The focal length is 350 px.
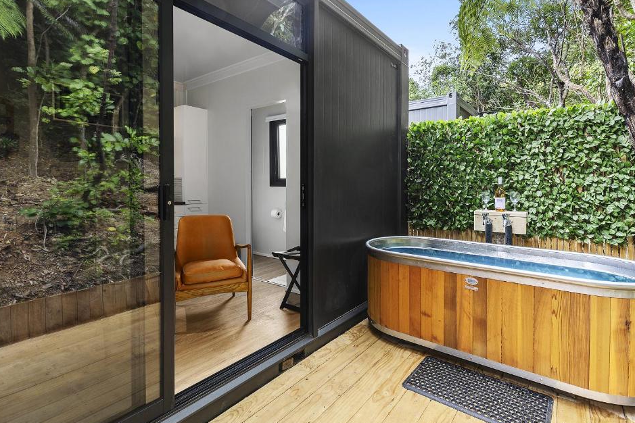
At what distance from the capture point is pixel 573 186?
289cm

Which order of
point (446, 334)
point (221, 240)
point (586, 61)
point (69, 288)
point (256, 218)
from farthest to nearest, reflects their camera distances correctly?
point (586, 61) > point (256, 218) > point (221, 240) > point (446, 334) > point (69, 288)

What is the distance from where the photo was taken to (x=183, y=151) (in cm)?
502

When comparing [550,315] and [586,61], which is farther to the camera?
[586,61]

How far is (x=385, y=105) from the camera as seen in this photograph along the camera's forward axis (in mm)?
3542

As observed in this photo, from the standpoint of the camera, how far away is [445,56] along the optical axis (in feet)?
37.9

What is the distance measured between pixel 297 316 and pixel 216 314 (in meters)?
0.75

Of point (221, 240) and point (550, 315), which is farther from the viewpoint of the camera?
point (221, 240)

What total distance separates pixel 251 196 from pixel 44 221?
4193 millimetres

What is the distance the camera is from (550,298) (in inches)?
78.7

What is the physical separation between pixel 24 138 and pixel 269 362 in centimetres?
172

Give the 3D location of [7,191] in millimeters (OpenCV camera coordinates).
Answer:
(-1089, -69, 1256)

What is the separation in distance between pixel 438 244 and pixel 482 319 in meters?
0.94

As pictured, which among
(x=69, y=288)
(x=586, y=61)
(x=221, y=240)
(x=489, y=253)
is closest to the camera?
(x=69, y=288)

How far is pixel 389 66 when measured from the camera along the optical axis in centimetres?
360

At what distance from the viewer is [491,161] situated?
3.29 metres

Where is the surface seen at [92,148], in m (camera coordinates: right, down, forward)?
(-0.92, -0.26, 1.46)

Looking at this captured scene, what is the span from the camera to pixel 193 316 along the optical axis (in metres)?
3.18

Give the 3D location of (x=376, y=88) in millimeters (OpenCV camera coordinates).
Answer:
(574, -1188, 3373)

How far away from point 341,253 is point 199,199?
3.01 meters

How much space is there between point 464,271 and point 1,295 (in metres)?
2.34

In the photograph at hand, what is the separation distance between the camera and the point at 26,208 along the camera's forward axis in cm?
129

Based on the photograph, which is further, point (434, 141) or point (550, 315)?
point (434, 141)
